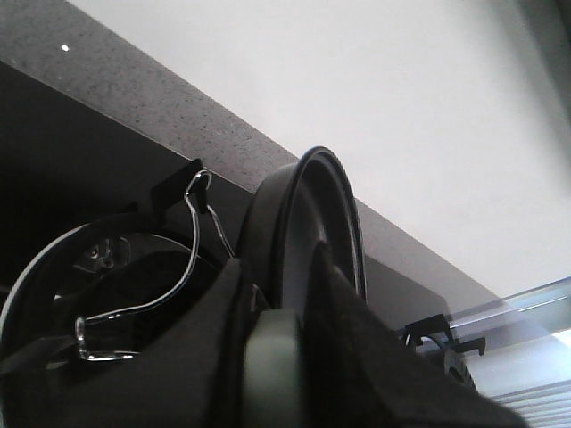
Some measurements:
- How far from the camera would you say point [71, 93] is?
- approximately 31.8 cm
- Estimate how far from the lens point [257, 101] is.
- approximately 47.0 cm
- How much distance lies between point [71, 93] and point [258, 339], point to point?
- approximately 28.6 cm
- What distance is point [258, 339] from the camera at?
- approximately 9.6 cm
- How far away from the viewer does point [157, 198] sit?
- approximately 29.9 cm
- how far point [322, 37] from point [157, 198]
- approximately 22.2 cm
